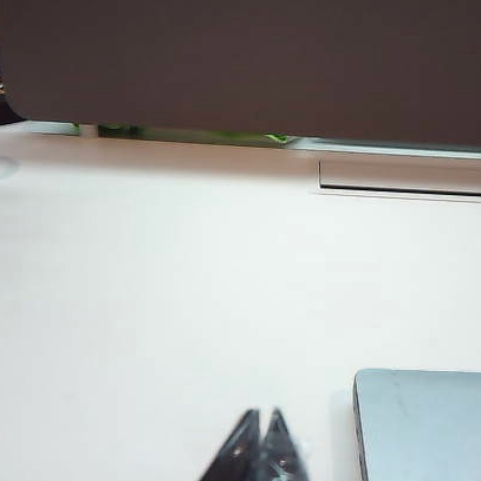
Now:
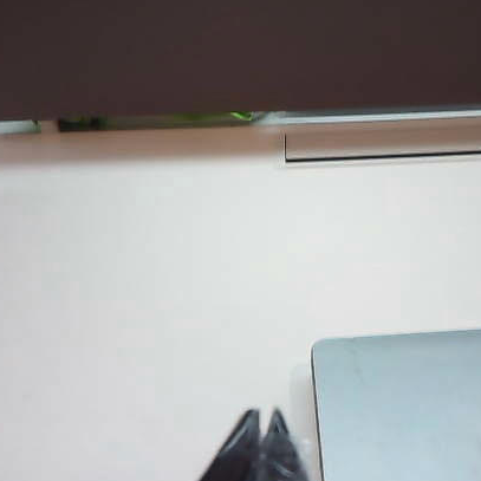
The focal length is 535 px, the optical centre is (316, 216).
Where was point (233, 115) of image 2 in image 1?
[269, 136]
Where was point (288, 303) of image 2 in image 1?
[326, 328]
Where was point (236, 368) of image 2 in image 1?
[276, 388]
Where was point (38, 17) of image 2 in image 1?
[93, 24]
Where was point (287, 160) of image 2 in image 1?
[322, 185]
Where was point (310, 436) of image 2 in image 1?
[350, 462]
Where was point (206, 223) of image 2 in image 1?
[243, 241]
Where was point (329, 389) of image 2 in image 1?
[373, 419]
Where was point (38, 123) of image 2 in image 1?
[78, 126]
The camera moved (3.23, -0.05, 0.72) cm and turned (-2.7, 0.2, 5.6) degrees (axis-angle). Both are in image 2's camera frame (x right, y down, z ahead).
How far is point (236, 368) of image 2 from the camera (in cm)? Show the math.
Same point in image 1: (276, 388)
Lens distortion: small
With the camera's turn undone = (276, 388) rotated by (2.7, -0.2, -5.6) degrees = (290, 364)
Disparity in x = 290 - 236 = 54 px
Pixels from centre = 290 - 316 = -26 px
Depth = (focal length * move right - pixels from centre * move ahead) / disparity = (535 * 3.23 - (-26) * 0.72) / 54 = (1728.05 - (-18.72)) / 54 = 1746.77 / 54 = 32.3 cm
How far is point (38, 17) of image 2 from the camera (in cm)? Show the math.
Same point in image 1: (93, 24)
Lens distortion: small
With the camera's turn undone = (93, 24) rotated by (2.7, -0.2, -5.6) degrees = (68, 18)
Disparity in x = 68 - 38 = 30 px
Pixels from centre = 68 - 316 = -248 px
Depth = (focal length * move right - pixels from centre * move ahead) / disparity = (535 * 3.23 - (-248) * 0.72) / 30 = (1728.05 - (-178.56)) / 30 = 1906.61 / 30 = 63.6 cm
